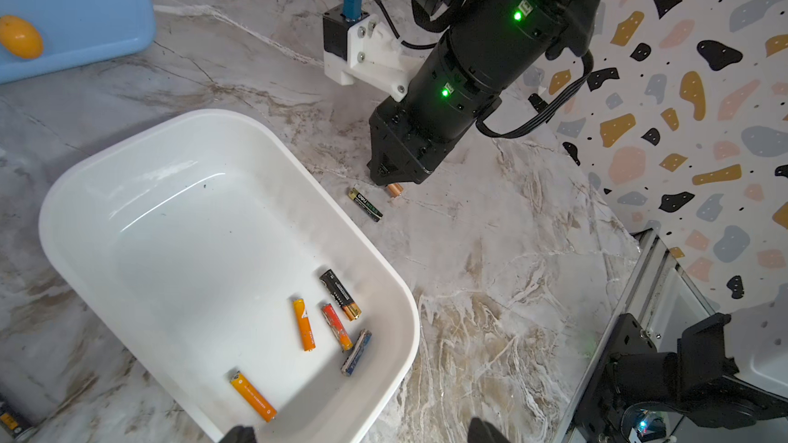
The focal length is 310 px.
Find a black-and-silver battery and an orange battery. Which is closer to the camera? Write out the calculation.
Black-and-silver battery: pixel (15, 423), depth ≈ 18.8 cm
Orange battery: pixel (239, 382), depth ≈ 23.7 cm
Depths: 18.8 < 23.7
Closer: black-and-silver battery
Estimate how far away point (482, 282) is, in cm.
37.4
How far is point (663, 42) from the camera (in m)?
0.453
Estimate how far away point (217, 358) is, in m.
0.244
